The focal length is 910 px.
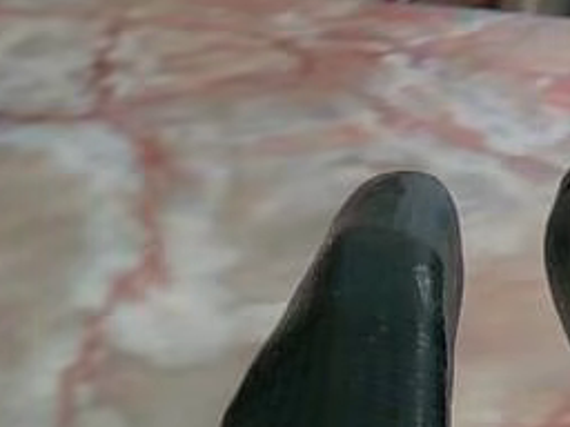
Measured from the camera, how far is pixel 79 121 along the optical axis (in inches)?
22.51

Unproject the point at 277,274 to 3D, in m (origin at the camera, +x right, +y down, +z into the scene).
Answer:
(-0.002, 0.027, 0.405)

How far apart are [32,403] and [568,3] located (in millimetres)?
1017

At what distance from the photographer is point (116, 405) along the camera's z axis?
1.093 ft

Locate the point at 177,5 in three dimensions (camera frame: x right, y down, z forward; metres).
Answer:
(-0.095, -0.186, 0.824)

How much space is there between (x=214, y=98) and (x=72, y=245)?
0.197m

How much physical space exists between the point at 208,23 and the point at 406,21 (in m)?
0.171

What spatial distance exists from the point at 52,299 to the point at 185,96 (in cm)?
24.3

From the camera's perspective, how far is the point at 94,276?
410 millimetres

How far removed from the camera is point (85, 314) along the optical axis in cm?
38.5

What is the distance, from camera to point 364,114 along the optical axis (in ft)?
1.886

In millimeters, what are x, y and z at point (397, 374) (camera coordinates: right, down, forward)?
(8, 11, 64)

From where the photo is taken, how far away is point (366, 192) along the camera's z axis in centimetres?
10.2

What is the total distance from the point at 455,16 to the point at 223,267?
470mm

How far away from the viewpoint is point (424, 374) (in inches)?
2.55

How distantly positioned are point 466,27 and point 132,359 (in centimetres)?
51.0

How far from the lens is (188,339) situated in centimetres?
36.6

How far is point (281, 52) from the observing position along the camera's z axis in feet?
2.307
